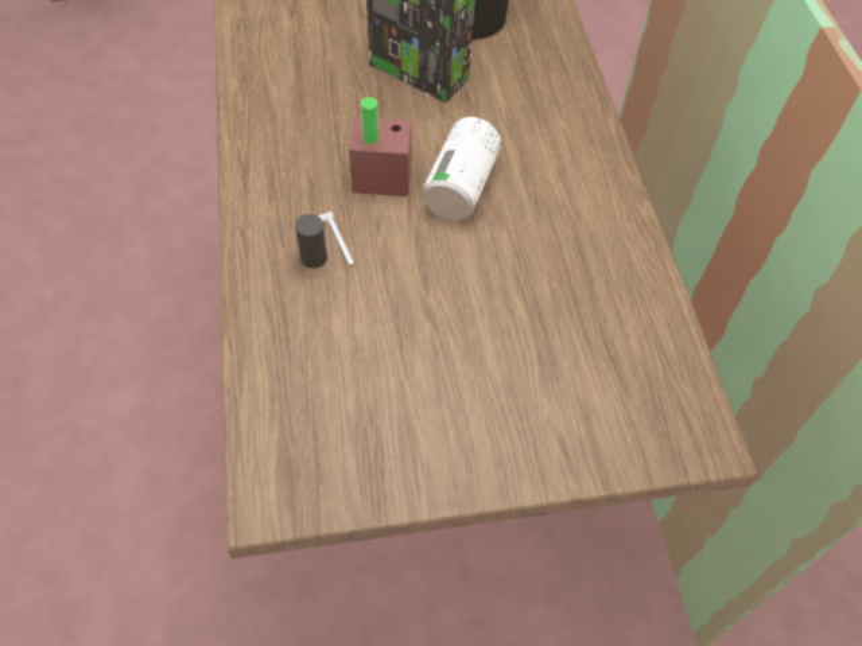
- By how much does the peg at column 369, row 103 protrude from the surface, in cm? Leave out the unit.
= 5.6
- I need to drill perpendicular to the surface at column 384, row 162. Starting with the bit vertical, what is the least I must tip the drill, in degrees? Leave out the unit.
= 90
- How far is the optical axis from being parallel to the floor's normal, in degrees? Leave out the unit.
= 34
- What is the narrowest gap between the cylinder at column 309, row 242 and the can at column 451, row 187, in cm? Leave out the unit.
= 13.2
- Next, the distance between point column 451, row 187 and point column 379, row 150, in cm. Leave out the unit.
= 9.9
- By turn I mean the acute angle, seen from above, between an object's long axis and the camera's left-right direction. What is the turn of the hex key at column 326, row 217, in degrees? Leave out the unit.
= 67
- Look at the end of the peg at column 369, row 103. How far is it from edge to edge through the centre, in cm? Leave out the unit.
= 1.8
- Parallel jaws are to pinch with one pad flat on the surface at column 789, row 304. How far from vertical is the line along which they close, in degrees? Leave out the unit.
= 90
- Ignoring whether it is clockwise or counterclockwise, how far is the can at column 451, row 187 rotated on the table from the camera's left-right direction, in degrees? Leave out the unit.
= 70
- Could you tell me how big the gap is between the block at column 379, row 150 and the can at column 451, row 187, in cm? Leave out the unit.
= 2.4
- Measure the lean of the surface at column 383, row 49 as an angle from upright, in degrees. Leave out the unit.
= 0
